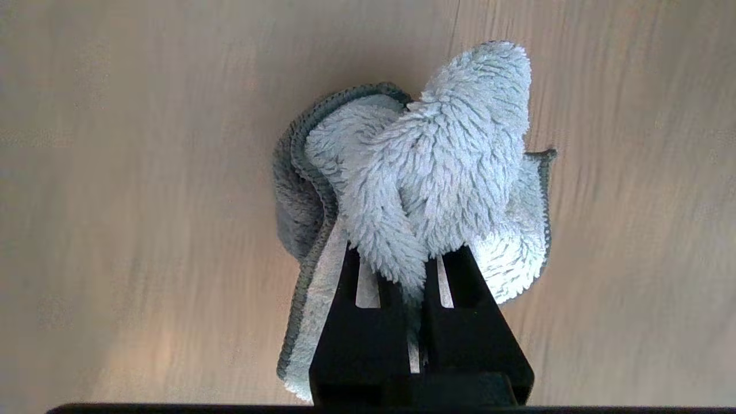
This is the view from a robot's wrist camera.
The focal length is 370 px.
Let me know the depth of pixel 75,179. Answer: 171 millimeters
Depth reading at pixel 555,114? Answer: 255 millimeters
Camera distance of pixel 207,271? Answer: 203 millimeters
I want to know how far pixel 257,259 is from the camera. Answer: 204 millimeters
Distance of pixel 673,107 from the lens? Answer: 255 millimeters
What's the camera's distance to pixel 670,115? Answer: 255 millimeters
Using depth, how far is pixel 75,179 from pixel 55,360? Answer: 117 millimeters
